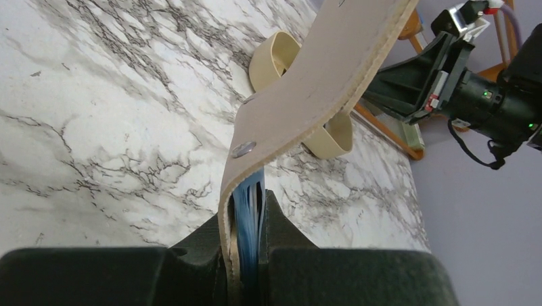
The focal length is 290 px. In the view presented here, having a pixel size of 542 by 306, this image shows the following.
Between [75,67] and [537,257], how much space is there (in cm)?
86.9

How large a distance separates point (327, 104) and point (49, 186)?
0.178 metres

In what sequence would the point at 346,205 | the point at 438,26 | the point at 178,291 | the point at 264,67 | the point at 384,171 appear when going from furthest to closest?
the point at 384,171
the point at 346,205
the point at 438,26
the point at 264,67
the point at 178,291

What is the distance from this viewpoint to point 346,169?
497 mm

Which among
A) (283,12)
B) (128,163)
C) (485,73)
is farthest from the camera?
(485,73)

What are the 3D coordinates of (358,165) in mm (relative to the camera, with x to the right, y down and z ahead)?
(161, 24, 541)

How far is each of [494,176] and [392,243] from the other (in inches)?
15.49

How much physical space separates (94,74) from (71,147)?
61 millimetres

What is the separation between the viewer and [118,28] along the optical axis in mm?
241

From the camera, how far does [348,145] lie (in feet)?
1.403

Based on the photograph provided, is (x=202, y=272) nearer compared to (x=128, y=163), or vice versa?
(x=202, y=272)

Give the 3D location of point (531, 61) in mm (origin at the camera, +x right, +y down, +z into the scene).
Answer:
(279, -98, 316)

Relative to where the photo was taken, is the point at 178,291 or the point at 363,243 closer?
the point at 178,291

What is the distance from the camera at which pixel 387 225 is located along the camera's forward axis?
1.824 ft

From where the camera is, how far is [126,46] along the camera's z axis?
24.1 cm

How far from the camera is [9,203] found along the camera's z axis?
0.152 m

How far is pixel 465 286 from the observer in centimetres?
68.0

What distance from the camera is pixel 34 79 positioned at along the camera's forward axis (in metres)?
0.180

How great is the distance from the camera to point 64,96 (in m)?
0.191

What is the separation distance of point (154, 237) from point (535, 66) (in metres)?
0.408

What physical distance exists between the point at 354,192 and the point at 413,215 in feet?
1.009

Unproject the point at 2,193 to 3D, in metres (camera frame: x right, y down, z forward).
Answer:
(-0.142, 0.021, 0.151)

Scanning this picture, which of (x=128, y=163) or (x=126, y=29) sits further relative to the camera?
(x=126, y=29)
